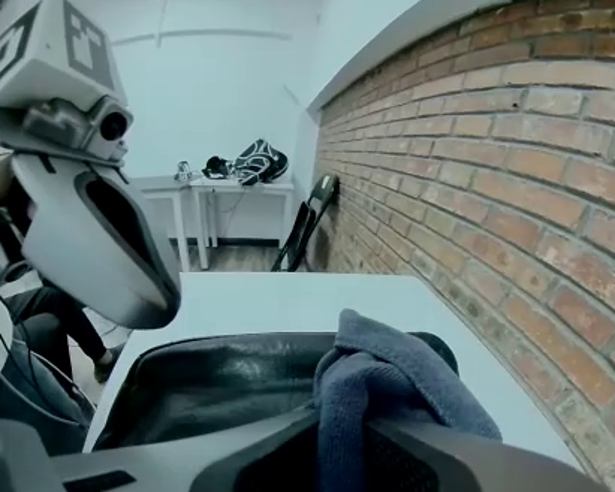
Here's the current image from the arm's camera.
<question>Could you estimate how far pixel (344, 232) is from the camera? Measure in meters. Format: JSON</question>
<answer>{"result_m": 1.187}</answer>
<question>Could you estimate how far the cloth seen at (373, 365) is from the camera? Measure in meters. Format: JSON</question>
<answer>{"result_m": 0.089}</answer>
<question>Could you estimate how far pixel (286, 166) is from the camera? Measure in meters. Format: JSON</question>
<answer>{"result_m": 1.966}</answer>
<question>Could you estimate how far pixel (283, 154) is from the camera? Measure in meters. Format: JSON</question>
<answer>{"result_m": 1.952}</answer>
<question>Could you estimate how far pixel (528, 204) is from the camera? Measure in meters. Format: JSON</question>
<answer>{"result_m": 0.278}</answer>
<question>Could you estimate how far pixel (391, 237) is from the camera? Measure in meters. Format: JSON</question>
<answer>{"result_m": 0.726}</answer>
